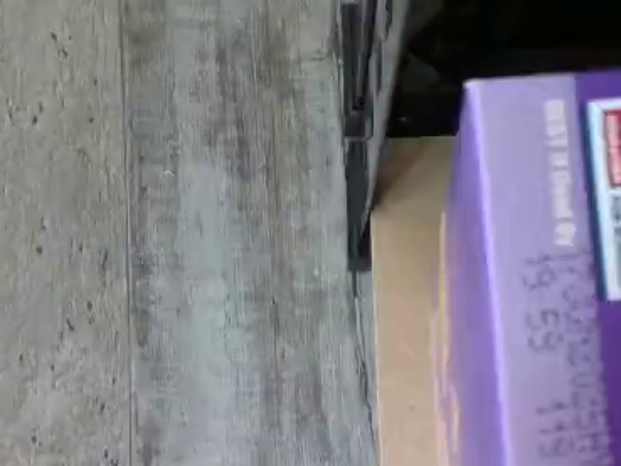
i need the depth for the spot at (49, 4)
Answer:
42 centimetres
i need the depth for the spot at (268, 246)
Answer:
40 centimetres
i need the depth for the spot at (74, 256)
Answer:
40 centimetres
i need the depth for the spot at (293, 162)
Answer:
40 centimetres
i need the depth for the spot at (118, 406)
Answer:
38 centimetres
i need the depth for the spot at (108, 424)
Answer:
38 centimetres
